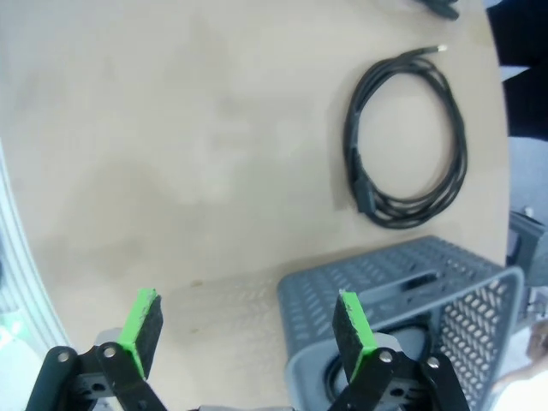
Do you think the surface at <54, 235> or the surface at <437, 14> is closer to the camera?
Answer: the surface at <437, 14>
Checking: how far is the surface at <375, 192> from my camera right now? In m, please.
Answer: 0.284m
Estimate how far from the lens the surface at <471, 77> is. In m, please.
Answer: 0.250m
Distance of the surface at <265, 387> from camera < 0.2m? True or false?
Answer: false
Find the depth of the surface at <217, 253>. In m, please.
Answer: 0.321m
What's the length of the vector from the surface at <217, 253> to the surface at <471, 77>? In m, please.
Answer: 0.326m
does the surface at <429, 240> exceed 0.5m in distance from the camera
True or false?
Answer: false
